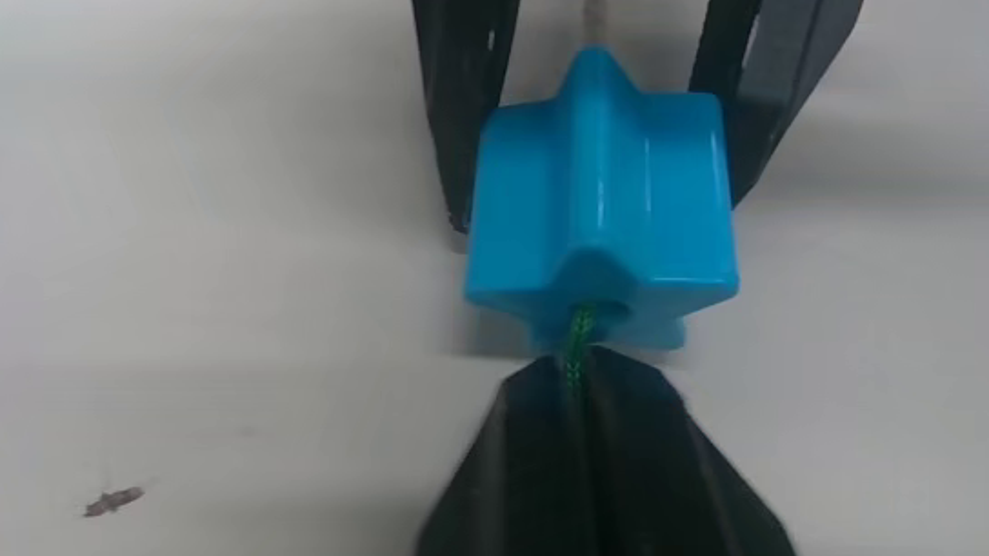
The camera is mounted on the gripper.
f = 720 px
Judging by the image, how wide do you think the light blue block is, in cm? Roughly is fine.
approx. 3cm
